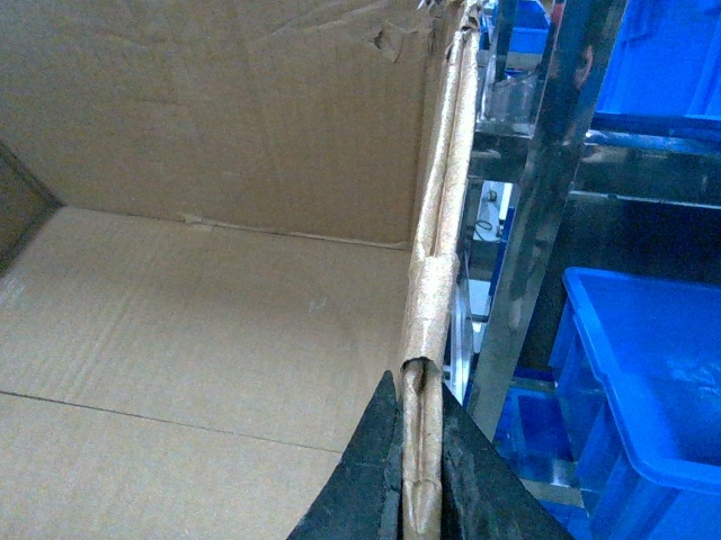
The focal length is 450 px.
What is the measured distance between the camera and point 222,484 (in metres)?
0.239

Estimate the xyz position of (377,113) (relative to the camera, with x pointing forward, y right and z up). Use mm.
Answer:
(225, 5, 83)

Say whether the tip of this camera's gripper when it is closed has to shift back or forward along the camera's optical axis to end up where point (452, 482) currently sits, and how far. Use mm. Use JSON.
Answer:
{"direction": "back", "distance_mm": 33}

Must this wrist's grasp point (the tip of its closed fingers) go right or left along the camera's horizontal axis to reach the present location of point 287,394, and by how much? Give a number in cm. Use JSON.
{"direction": "left", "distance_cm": 5.7}

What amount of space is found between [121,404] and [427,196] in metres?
0.245

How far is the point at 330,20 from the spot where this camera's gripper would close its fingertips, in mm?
161

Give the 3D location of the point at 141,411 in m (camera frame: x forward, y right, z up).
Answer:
(0.263, -0.133, -0.078)

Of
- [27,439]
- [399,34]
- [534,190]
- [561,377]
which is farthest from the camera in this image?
[561,377]

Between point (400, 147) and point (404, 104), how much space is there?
2.8 centimetres

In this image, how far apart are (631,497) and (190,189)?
470mm

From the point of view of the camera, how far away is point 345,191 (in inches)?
11.08

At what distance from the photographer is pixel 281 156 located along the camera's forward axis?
26.5 cm

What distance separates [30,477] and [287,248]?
19.9cm

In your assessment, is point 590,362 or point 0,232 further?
point 590,362

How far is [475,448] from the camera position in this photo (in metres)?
0.074

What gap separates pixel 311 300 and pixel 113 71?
0.170 meters

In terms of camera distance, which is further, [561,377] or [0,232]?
[561,377]

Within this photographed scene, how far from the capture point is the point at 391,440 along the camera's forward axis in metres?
0.074

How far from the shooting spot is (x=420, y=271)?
0.091m

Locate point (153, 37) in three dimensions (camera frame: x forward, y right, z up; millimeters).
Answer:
(212, -102, 115)

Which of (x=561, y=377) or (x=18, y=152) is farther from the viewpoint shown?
(x=561, y=377)

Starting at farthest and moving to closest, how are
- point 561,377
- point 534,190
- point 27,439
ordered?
point 561,377 → point 534,190 → point 27,439

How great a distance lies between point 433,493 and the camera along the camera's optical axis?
0.069 meters

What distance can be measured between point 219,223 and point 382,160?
0.489ft

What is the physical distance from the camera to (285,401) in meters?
0.265

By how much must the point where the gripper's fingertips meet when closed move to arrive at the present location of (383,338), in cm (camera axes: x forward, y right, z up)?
(18.2, 0.0, -1.4)

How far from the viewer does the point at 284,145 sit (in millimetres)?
256
